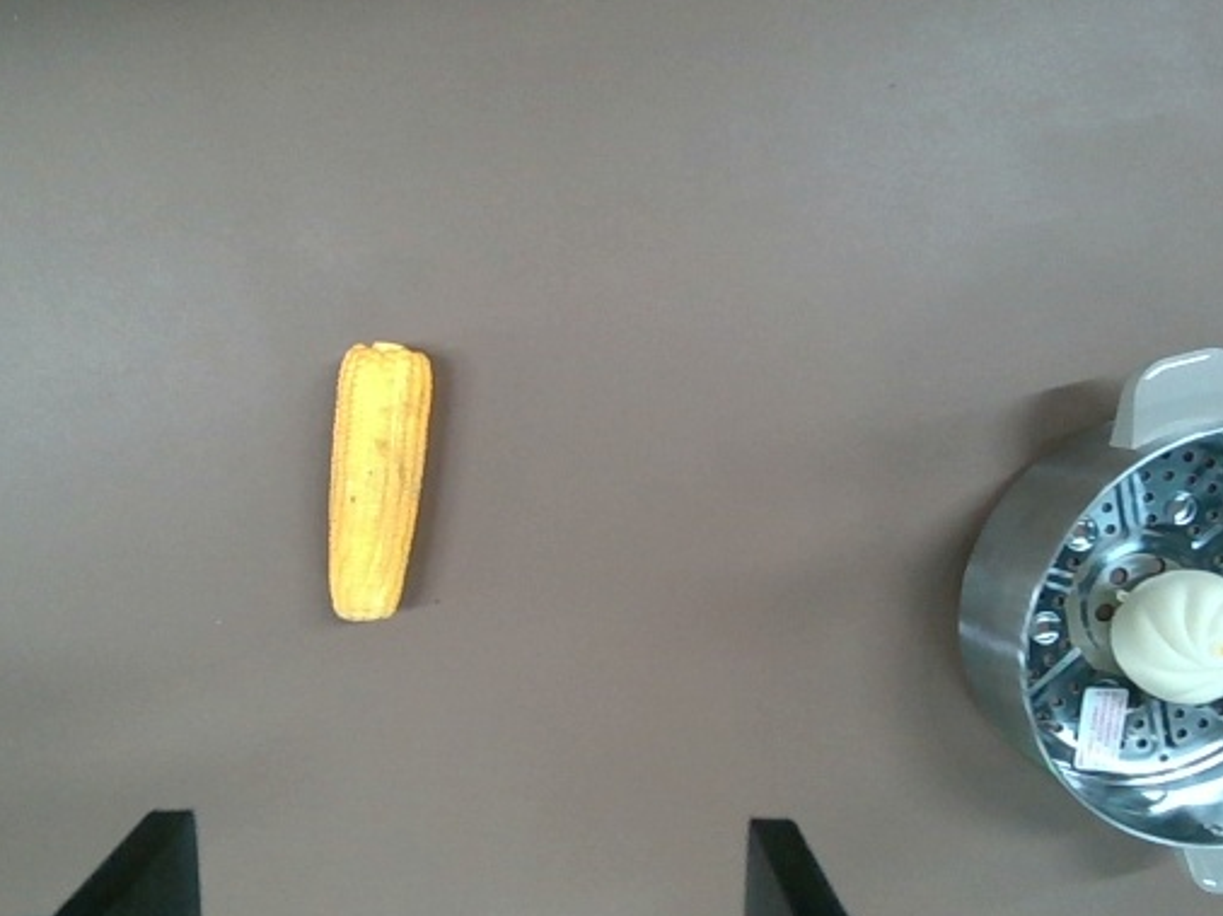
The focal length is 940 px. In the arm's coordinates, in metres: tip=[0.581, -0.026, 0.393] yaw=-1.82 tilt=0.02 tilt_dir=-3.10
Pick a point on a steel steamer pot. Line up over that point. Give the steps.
Steel steamer pot: pixel (1009, 644)
Going straight down, the gripper lands at: (514, 509)
Error right in the image ≈ 0.271 m
Error up in the image ≈ -0.069 m
Image right, in the arm's axes = (cos(yaw), sin(yaw)) = (cos(-1.82), sin(-1.82)) = (-0.247, -0.969)
Image up, in the arm's axes = (-sin(yaw), cos(yaw)) = (0.969, -0.247)
Move = error right * image right + error up * image up = 0.271 * (-0.247, -0.969) + (-0.069) * (0.969, -0.247) = (-0.134, -0.246) m
New position = tip + move = (0.581, -0.026) + (-0.134, -0.246) = (0.447, -0.272) m
Distance to move = sqrt((-0.134)^2 + (-0.246)^2) = 0.280 m
Lined up already (within 0.02 m)? 0.280 >= 0.02, so no
